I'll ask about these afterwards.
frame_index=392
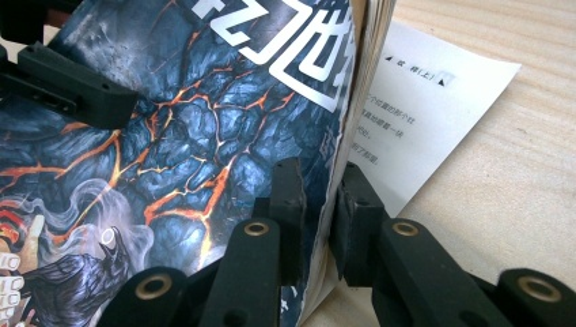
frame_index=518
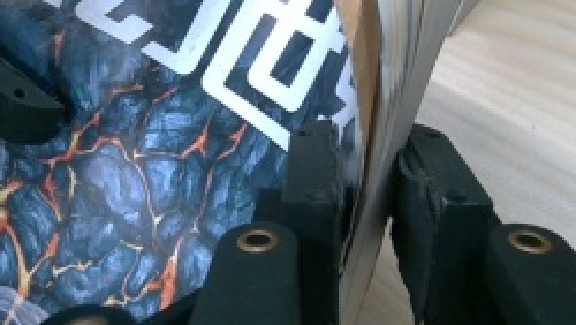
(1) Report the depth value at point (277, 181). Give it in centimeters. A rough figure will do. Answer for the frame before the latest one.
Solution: 9
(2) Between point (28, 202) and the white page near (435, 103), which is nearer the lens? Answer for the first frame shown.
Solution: white page near (435, 103)
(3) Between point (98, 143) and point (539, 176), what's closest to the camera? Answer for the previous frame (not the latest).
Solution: point (539, 176)
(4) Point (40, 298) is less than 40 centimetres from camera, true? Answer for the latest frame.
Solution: Yes.
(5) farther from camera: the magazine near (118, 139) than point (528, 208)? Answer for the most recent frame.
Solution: No.
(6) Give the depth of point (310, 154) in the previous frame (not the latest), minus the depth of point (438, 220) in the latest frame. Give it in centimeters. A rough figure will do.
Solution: 3
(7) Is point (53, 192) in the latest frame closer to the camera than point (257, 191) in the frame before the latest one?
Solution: No.
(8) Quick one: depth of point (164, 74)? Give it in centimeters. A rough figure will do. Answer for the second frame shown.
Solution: 15
